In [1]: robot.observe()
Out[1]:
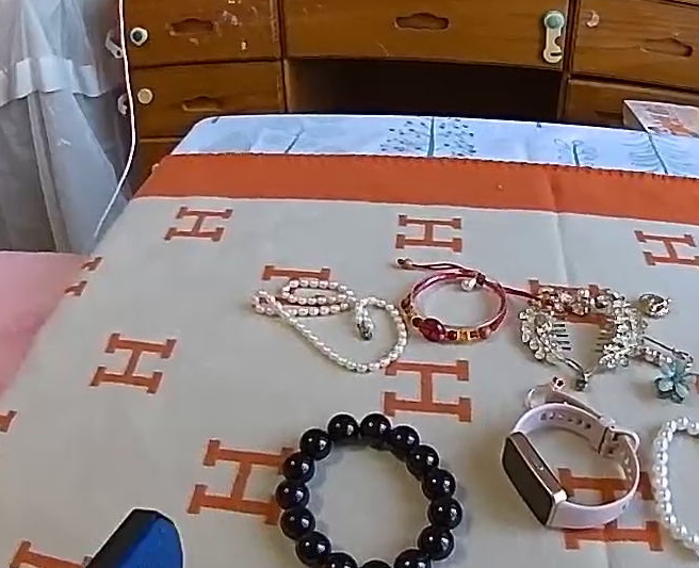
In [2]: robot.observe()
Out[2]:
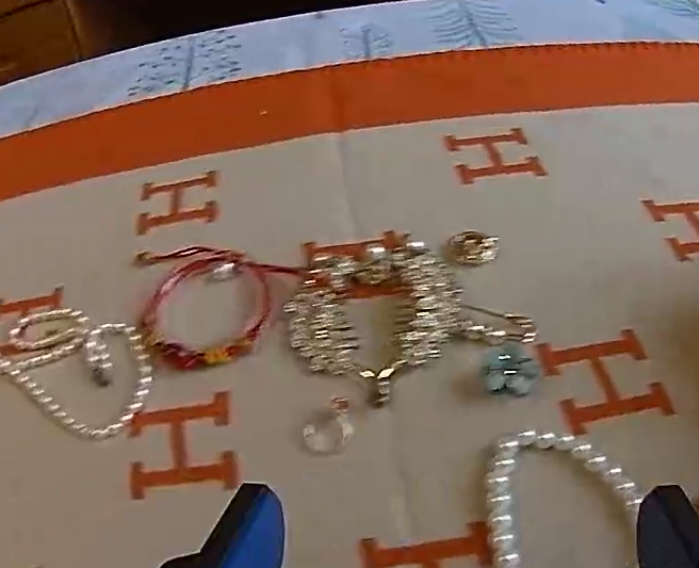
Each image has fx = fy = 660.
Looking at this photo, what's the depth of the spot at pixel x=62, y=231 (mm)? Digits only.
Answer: 351
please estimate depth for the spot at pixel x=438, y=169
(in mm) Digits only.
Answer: 345
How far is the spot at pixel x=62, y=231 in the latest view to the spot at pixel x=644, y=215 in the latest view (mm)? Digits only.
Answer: 317
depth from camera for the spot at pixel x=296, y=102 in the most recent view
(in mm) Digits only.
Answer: 402
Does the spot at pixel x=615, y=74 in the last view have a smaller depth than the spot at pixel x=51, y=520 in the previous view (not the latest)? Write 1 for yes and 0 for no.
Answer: 0
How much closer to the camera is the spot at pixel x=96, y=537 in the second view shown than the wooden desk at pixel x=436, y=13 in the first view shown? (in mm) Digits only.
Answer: 805
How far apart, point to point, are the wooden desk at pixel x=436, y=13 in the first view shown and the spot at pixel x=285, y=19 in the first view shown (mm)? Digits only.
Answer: 267
